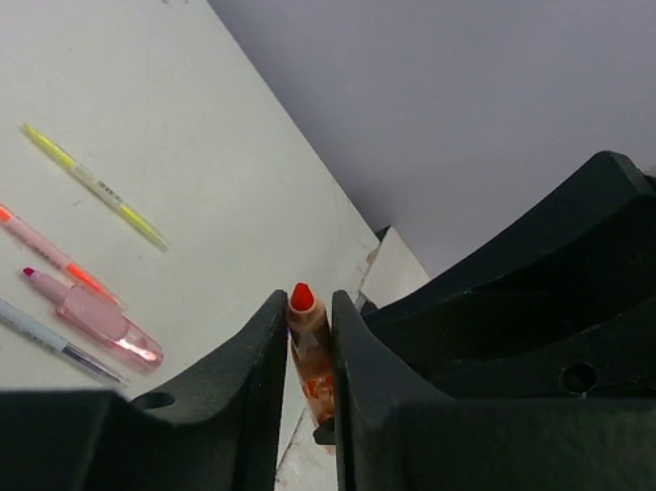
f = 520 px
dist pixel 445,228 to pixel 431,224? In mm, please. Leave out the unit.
23
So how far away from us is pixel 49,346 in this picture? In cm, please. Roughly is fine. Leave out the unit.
33
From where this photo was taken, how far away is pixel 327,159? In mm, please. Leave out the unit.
799
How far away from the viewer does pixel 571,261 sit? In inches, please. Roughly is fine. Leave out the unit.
6
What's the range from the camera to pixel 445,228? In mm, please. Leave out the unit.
794
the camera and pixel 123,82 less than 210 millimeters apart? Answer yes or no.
no
